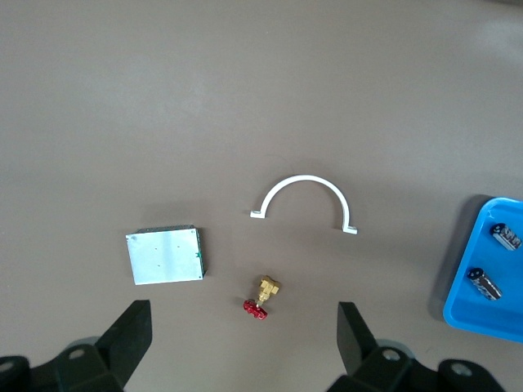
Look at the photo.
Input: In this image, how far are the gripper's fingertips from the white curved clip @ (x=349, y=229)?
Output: 44.7 cm.
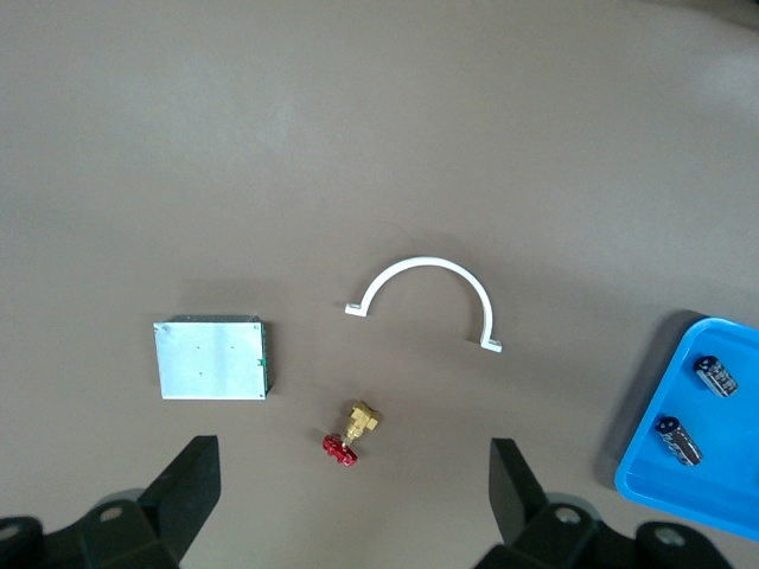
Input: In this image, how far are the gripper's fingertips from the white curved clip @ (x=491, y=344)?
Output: 42.5 cm.
